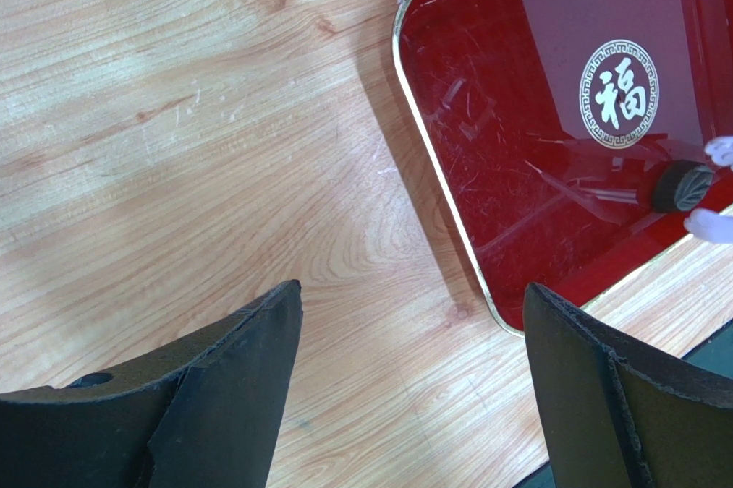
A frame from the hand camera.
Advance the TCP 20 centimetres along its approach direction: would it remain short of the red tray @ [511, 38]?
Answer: no
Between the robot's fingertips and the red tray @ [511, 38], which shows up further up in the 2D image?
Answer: the red tray @ [511, 38]
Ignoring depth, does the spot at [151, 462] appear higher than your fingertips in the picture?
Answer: no
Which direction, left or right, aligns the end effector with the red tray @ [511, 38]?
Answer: right
